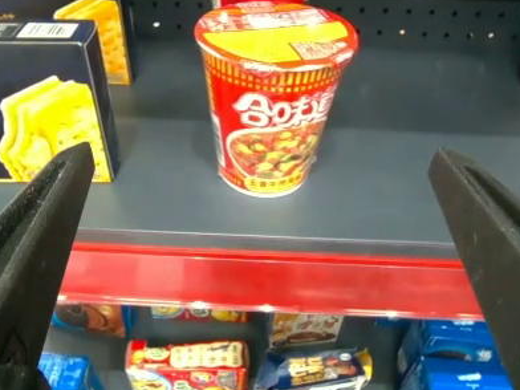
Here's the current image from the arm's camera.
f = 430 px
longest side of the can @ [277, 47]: 11.7 centimeters
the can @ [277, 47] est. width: 7.1 centimeters
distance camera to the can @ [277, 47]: 22.6 centimeters
